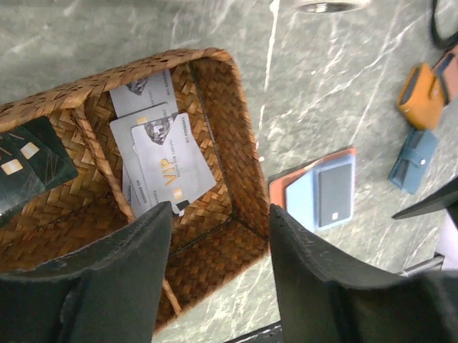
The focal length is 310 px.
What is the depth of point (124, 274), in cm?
8.0
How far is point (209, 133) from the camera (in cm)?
31.1
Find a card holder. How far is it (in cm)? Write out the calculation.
Position in the image: (411, 166)
Endpoints: (400, 188), (428, 130)
Size in pixels = √((428 − 400)² + (188 − 130)²) = 64 px
Actual size ≈ 10.7 cm
Depth = focal length × actual size / size in pixels = 310 × 10.7 / 64 = 51.8 cm
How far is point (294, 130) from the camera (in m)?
0.377
